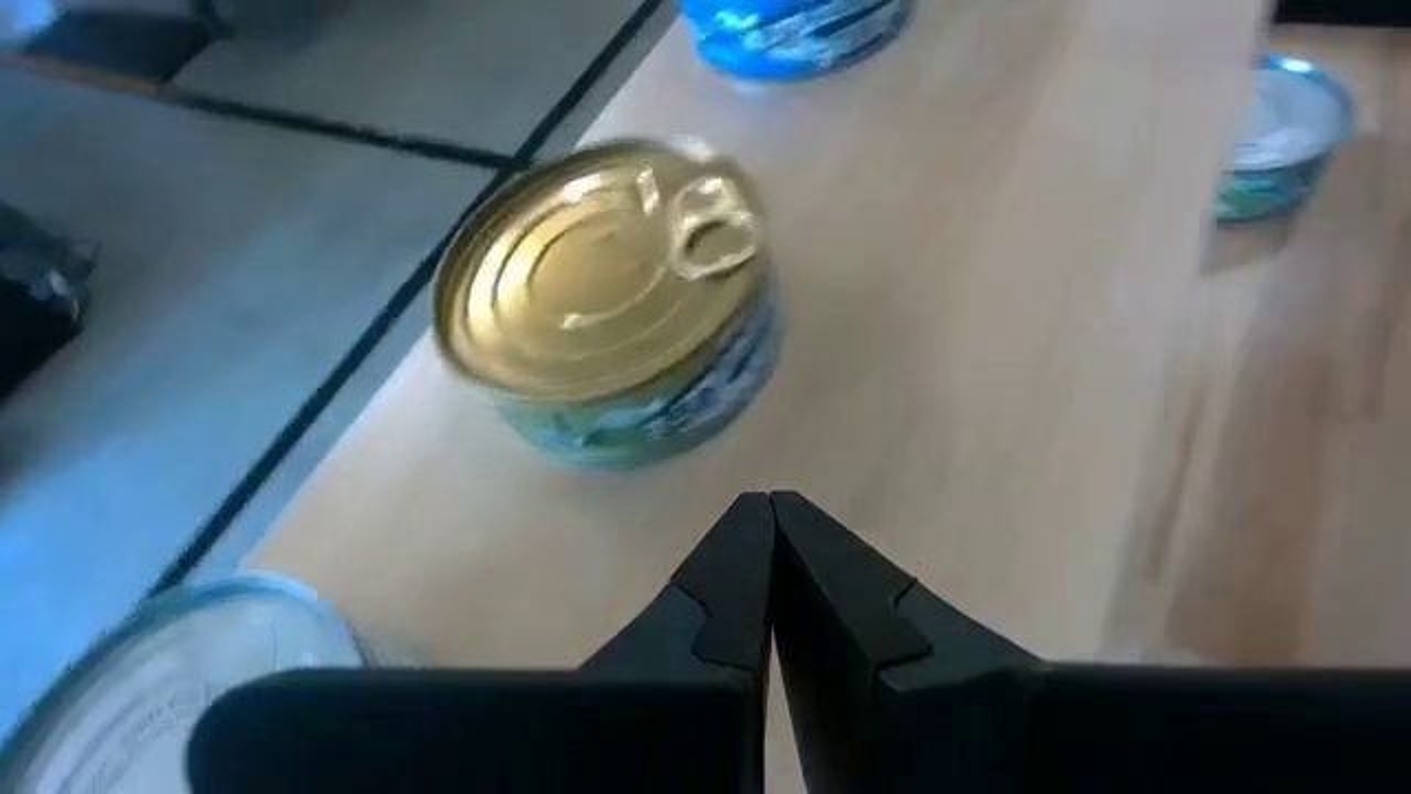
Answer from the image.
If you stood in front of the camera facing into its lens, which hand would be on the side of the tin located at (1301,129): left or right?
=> left
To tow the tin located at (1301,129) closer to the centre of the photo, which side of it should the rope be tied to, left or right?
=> left
